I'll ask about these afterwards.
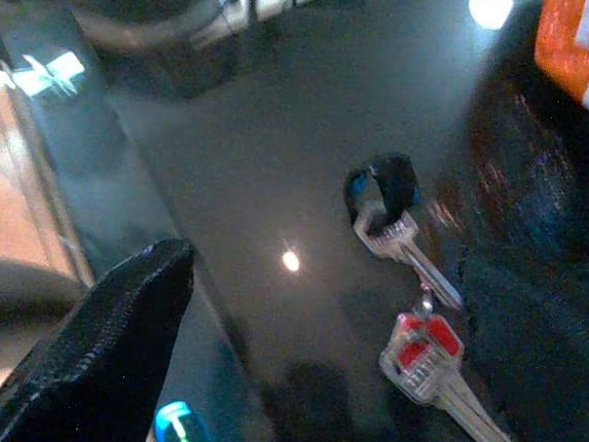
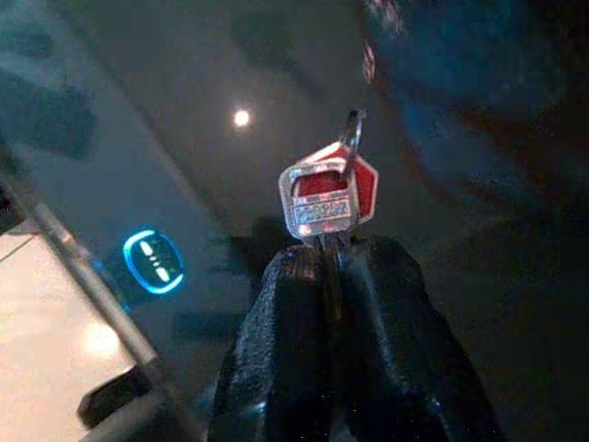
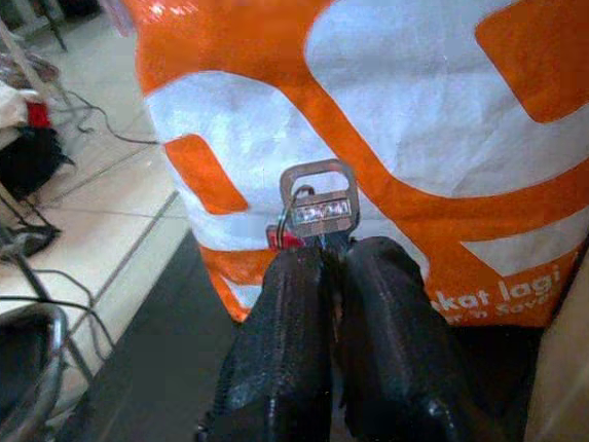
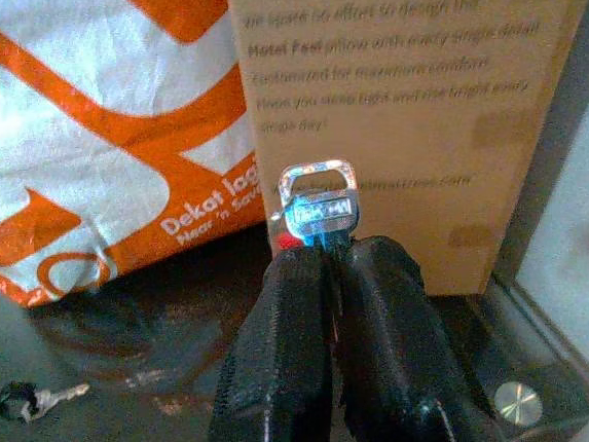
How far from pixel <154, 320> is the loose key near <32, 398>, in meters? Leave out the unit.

0.101

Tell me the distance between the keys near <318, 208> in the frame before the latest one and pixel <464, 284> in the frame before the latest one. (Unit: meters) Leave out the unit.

0.185

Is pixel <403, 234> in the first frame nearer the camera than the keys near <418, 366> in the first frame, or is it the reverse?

keys near <418, 366> in the first frame

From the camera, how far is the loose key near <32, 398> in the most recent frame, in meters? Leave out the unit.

0.313

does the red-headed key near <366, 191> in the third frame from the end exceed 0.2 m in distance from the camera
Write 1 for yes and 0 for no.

0

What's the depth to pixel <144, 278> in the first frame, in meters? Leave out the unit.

0.078

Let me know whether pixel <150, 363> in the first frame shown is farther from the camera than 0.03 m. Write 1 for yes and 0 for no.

1

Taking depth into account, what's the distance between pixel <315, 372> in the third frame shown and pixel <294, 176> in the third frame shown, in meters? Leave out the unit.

0.072

